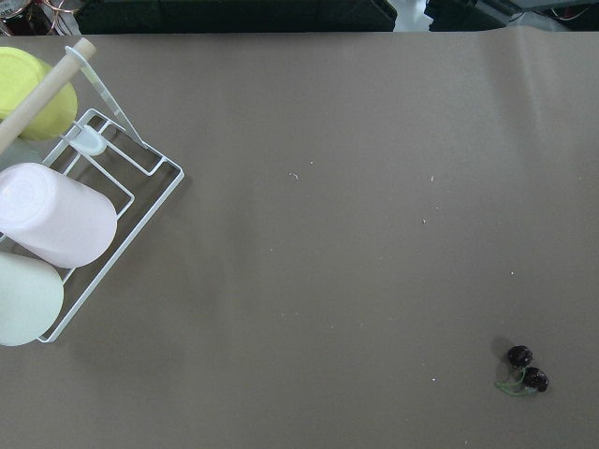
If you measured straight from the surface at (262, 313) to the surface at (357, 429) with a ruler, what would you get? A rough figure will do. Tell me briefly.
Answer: Best guess: 15 centimetres.
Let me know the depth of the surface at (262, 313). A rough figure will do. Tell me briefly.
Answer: Depth: 47 centimetres.
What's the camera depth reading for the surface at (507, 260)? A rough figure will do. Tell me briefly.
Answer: The surface at (507, 260) sits about 51 centimetres away.
